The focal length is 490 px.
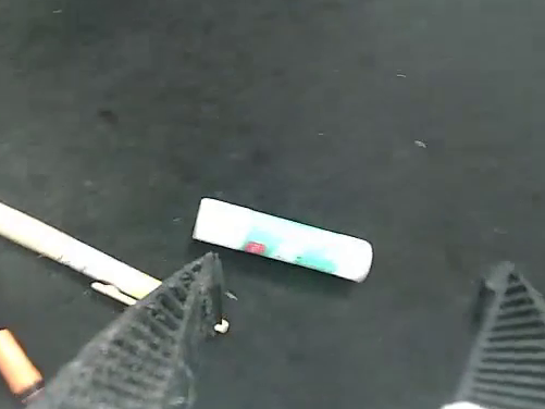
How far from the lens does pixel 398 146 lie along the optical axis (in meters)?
0.28

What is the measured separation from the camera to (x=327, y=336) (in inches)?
9.41

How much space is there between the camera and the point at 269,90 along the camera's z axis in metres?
0.28

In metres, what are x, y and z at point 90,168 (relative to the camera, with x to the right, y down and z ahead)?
(-0.089, -0.018, 0.241)

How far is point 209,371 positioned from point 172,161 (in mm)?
104

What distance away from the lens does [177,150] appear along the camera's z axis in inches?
10.01

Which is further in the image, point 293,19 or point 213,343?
point 293,19

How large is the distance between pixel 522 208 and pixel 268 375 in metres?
0.18

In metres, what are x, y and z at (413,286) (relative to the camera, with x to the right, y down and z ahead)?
(0.073, 0.043, 0.258)

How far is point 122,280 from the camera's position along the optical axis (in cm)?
22.3

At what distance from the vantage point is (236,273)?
9.42 inches

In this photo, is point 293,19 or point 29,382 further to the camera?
point 293,19

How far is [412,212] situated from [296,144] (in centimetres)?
7.4

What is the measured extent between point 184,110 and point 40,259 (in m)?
0.10

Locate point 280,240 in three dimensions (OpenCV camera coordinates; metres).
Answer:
(0.004, 0.017, 0.232)

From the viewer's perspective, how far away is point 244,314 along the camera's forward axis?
233mm

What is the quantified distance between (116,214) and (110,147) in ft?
0.12

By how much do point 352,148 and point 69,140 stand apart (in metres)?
0.15

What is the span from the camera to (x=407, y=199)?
274 millimetres

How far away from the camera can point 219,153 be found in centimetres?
25.9
